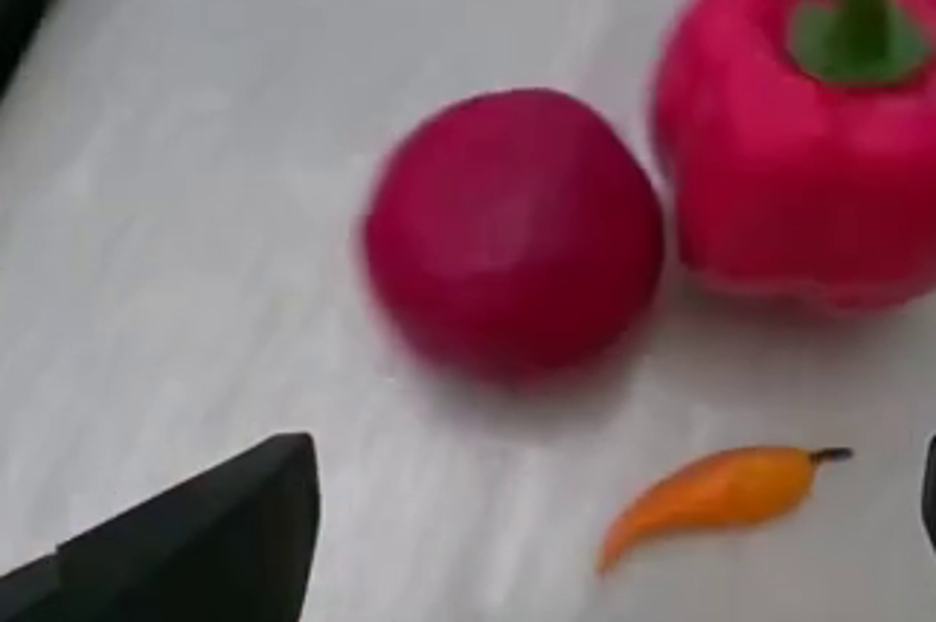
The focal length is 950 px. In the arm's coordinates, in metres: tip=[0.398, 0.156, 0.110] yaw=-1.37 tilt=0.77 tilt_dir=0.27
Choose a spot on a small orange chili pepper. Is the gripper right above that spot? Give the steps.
Small orange chili pepper: at (713, 495)
Spot straight below the gripper: (622, 615)
Gap right in the image ~ 0.021 m
Gap up in the image ~ 0.025 m
Image right, in the arm's axes = (cos(yaw), sin(yaw)) = (cos(-1.37), sin(-1.37)) = (0.199, -0.980)
Image up, in the arm's axes = (-sin(yaw), cos(yaw)) = (0.980, 0.199)
Move = gap right * image right + gap up * image up = 0.021 * (0.199, -0.980) + 0.025 * (0.980, 0.199) = (0.029, -0.016) m
Target = tip + move = (0.398, 0.156) + (0.029, -0.016) = (0.427, 0.140) m
Distance to move = sqrt(0.029**2 + (-0.016)**2) = 0.033 m
Lined up (within 0.02 m)? 0.033 >= 0.02, so no
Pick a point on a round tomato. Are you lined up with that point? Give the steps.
Round tomato: at (513, 233)
Spot straight below the gripper: (622, 615)
Gap right in the image ~ -0.019 m
Gap up in the image ~ 0.063 m
Image right, in the arm's axes = (cos(yaw), sin(yaw)) = (cos(-1.37), sin(-1.37)) = (0.199, -0.980)
Image up, in the arm's axes = (-sin(yaw), cos(yaw)) = (0.980, 0.199)
Move = gap right * image right + gap up * image up = -0.019 * (0.199, -0.980) + 0.063 * (0.980, 0.199) = (0.058, 0.031) m
Target = tip + move = (0.398, 0.156) + (0.058, 0.031) = (0.456, 0.187) m
Distance to move = sqrt(0.058**2 + 0.031**2) = 0.066 m
Lined up (within 0.02 m)? 0.066 >= 0.02, so no
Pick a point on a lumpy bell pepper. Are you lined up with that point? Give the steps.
Lumpy bell pepper: at (844, 82)
Spot straight below the gripper: (622, 615)
Gap right in the image ~ 0.042 m
Gap up in the image ~ 0.082 m
Image right, in the arm's axes = (cos(yaw), sin(yaw)) = (cos(-1.37), sin(-1.37)) = (0.199, -0.980)
Image up, in the arm's axes = (-sin(yaw), cos(yaw)) = (0.980, 0.199)
Move = gap right * image right + gap up * image up = 0.042 * (0.199, -0.980) + 0.082 * (0.980, 0.199) = (0.089, -0.025) m
Target = tip + move = (0.398, 0.156) + (0.089, -0.025) = (0.487, 0.131) m
Distance to move = sqrt(0.089**2 + (-0.025)**2) = 0.092 m
Lined up (within 0.02 m)? 0.092 >= 0.02, so no
